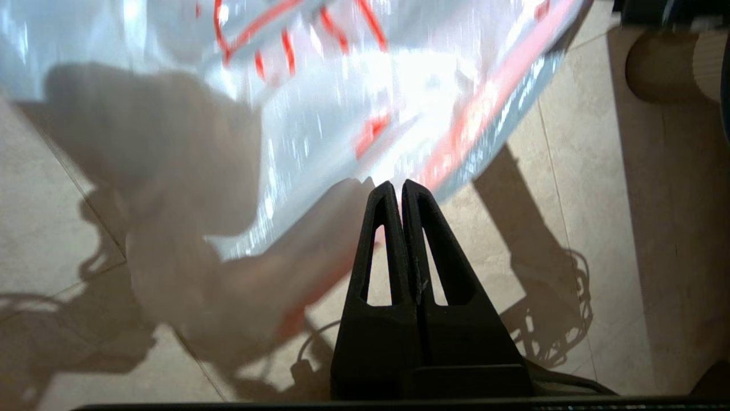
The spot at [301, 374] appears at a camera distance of 517 mm.
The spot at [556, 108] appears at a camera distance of 605 mm.
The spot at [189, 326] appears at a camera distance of 446 mm.
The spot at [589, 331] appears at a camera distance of 740 mm.
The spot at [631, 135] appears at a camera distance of 688 mm.
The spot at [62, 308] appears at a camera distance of 389 mm.
